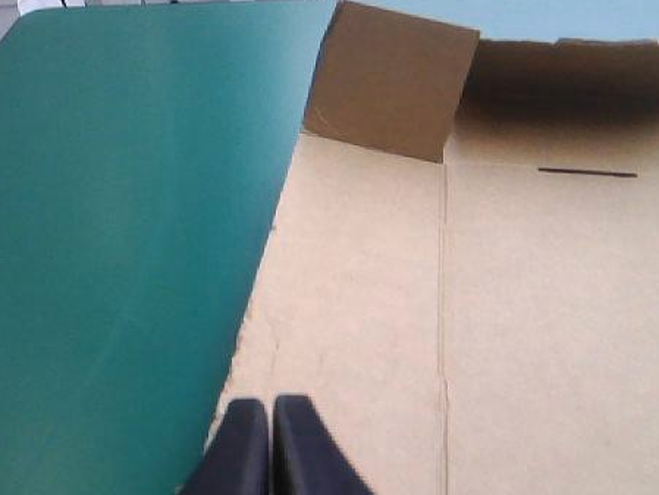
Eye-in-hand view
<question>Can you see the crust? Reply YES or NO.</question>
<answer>NO</answer>
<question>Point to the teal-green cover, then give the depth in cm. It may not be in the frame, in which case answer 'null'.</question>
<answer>(18,309), 40 cm</answer>
